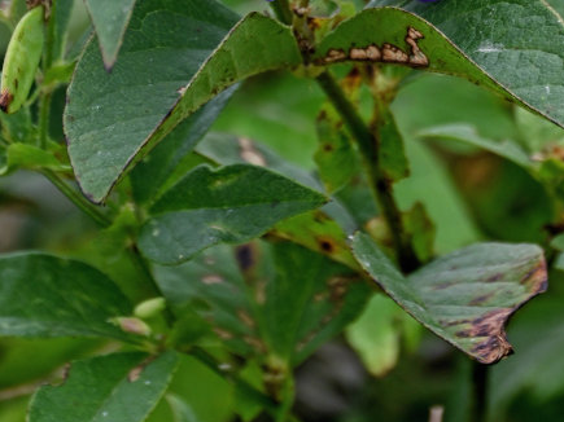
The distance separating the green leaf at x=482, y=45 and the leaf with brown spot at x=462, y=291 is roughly 4cm.
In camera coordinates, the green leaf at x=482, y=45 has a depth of 28cm.
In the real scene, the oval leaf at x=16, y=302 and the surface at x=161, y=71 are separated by 5cm, point to point.
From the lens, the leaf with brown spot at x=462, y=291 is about 30cm away.
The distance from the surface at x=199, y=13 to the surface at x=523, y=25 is 5cm.
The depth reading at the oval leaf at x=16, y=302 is 31cm.
